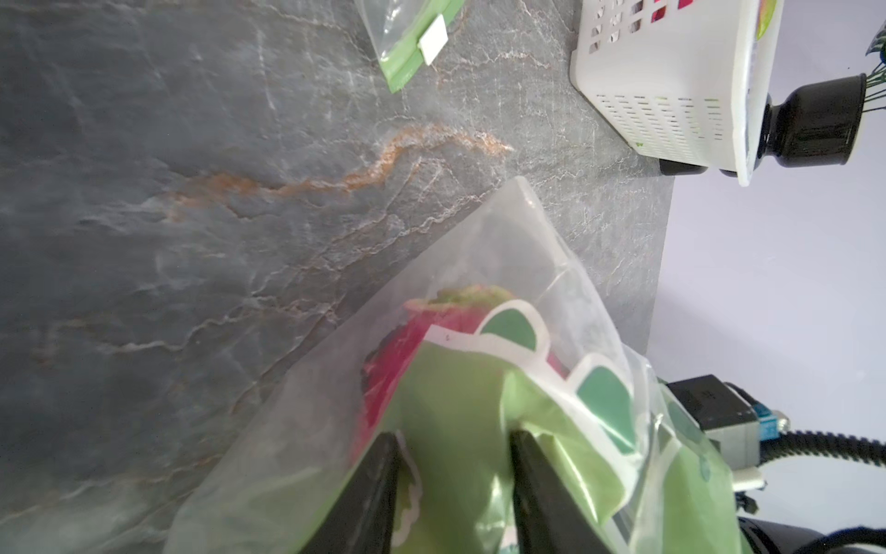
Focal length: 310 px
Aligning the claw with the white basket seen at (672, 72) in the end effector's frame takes 5.3 in right and 4.1 in up.
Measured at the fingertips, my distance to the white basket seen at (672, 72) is 9.1 in.
